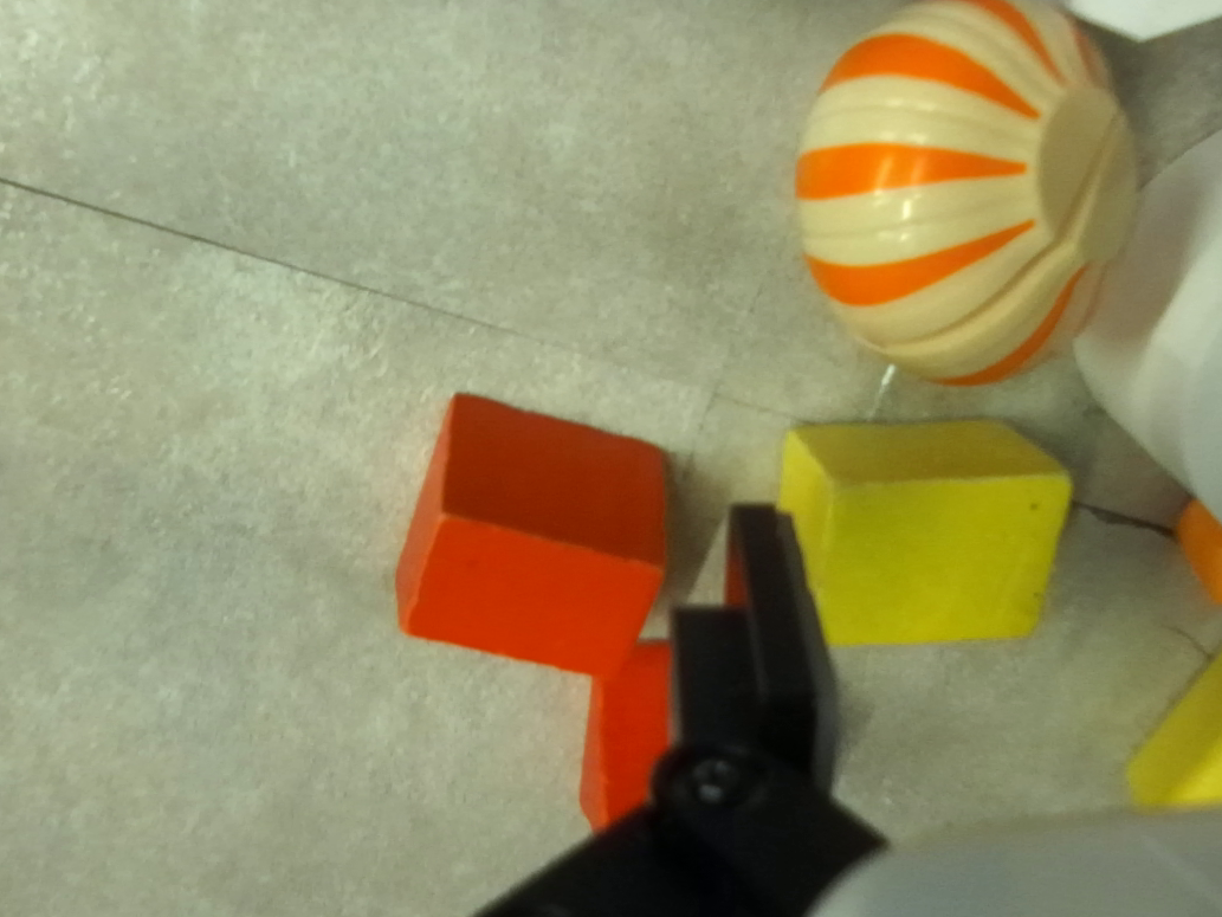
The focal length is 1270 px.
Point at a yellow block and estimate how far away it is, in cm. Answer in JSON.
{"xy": [923, 534], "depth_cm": 20.7}
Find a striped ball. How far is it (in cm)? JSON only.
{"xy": [933, 186], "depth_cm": 16.6}
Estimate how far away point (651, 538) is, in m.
0.21
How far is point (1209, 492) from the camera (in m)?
0.20
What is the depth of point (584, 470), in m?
0.22
